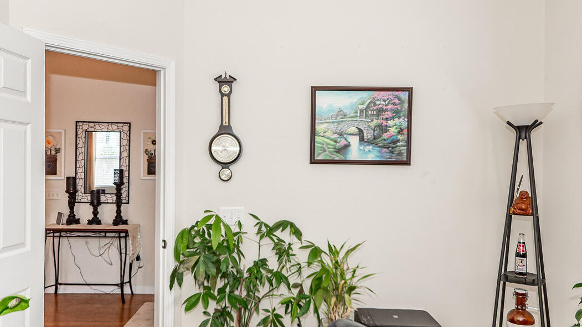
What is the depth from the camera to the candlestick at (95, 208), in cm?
407.0
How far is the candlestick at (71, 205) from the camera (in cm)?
403.0
